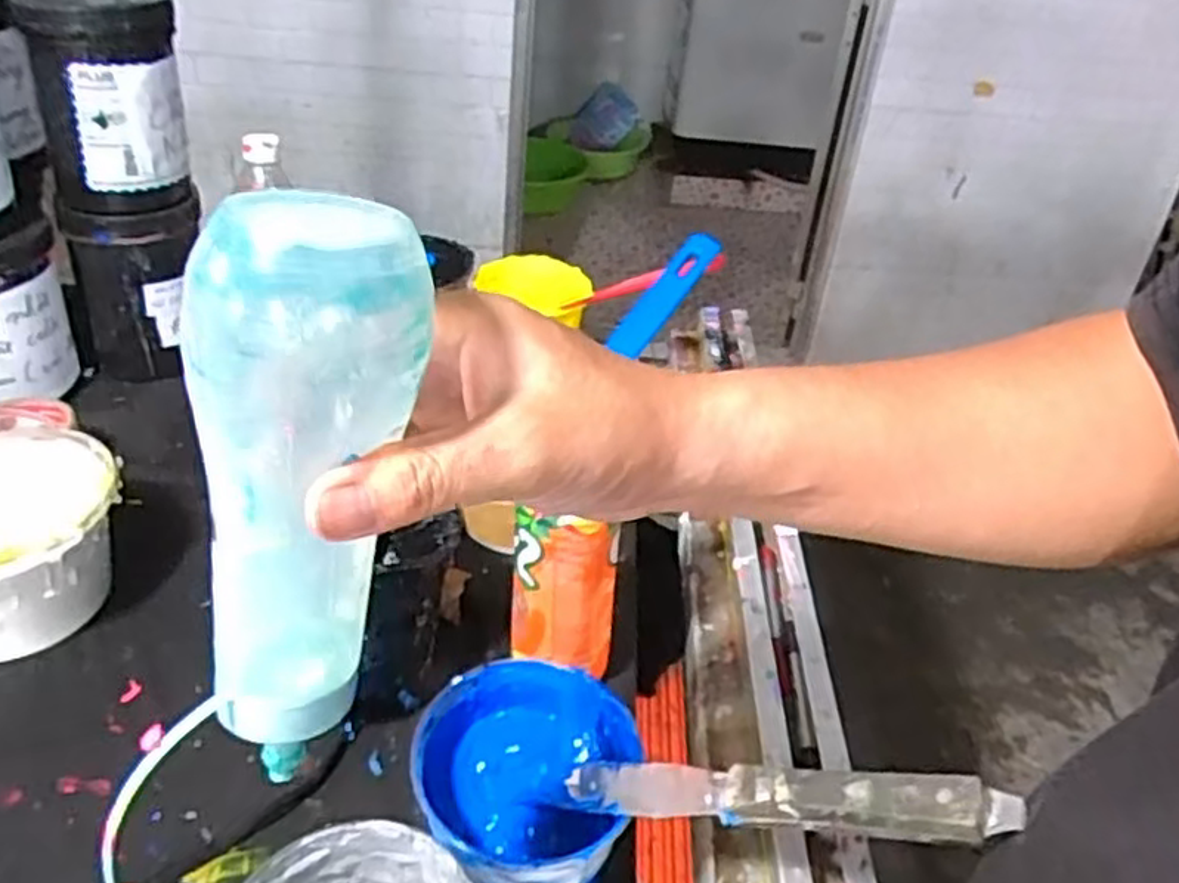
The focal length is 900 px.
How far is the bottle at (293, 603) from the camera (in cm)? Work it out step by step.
Edges: (315, 191), (274, 779)
Real size ≈ 17.0 cm
Size in the image = √((315 − 274)² + (779 − 191)²) = 589 px
Depth = focal length × real size ÷ size in the image = 900 × 17.0 ÷ 589 = 26.0 cm
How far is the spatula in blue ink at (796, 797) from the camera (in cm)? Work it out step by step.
Edges: (566, 791), (1026, 812)
Real size ≈ 20.8 cm
Size in the image = √((1026 − 566)² + (812 − 791)²) = 460 px
Depth = focal length × real size ÷ size in the image = 900 × 20.8 ÷ 460 = 40.7 cm
